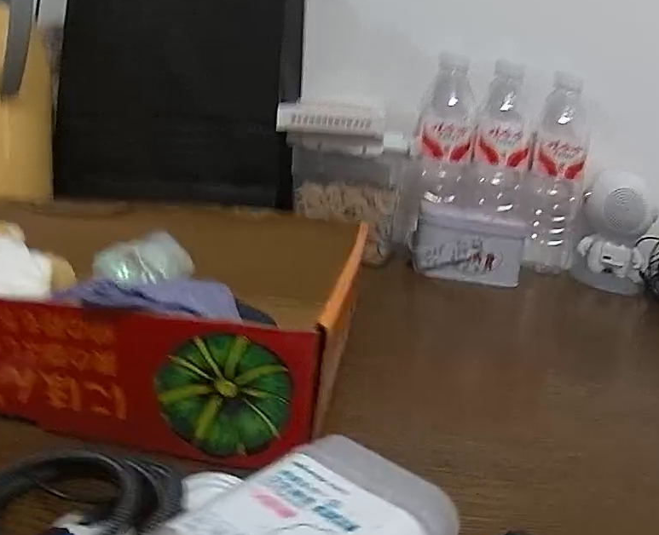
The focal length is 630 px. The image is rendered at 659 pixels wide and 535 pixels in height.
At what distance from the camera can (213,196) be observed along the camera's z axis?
2.089 ft

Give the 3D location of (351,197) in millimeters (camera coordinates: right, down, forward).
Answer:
(21, -68, 605)

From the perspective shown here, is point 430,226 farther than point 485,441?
Yes

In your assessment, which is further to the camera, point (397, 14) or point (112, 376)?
point (397, 14)

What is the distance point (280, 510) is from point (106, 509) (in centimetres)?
7.4

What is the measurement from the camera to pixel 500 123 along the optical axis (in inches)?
25.47

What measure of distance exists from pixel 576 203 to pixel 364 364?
1.228ft

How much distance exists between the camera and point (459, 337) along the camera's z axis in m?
0.46

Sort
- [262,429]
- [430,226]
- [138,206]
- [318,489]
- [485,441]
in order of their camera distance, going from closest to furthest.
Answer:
[318,489]
[262,429]
[485,441]
[138,206]
[430,226]

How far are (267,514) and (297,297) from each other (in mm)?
301

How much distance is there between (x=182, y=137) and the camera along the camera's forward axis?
62.6cm

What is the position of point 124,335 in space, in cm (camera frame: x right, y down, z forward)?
(-8.6, 2.7, 25.4)

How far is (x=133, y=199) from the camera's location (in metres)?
0.65

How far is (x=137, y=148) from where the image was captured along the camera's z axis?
635 mm

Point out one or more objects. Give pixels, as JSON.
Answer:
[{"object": "coiled black braided cable", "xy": [72, 495]}]

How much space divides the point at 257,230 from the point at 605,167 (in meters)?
0.41

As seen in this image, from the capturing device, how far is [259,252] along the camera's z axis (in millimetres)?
471

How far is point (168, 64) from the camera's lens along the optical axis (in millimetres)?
611
